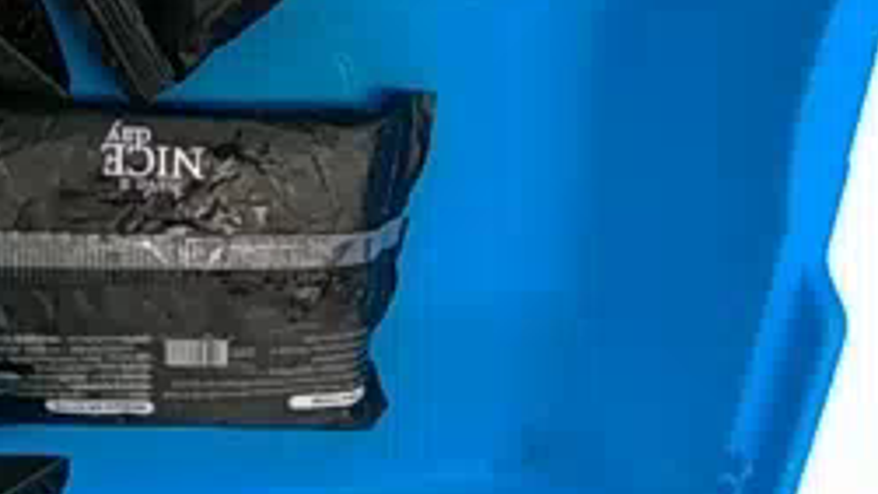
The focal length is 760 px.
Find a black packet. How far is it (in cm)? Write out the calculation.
Position in the image: (162, 247)
Endpoints: (107, 423), (120, 111)
Size in the image = sqrt((120 - 107)^2 + (423 - 111)^2) = 312 px
Actual size: about 7.4 cm
Distance from the camera = focal length * actual size / size in the image = 760 * 7.4 / 312 = 18.0 cm
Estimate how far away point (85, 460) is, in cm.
21.6
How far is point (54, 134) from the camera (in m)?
0.162
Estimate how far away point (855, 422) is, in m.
0.289
